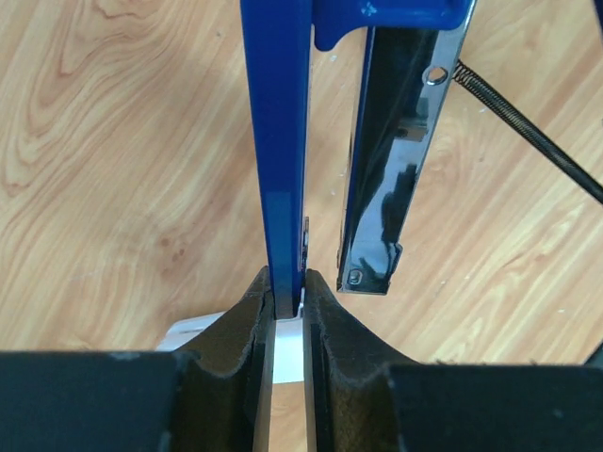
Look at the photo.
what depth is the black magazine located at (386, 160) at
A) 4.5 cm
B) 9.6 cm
B)
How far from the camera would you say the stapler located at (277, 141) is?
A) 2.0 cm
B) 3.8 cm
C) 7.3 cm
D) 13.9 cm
C)
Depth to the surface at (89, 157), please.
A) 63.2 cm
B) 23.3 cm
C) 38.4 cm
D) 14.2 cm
B)
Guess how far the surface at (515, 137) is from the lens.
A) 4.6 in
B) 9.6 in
B)
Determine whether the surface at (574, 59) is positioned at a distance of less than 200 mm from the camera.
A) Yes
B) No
B)
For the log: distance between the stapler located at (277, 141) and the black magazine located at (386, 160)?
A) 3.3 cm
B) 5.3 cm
A)
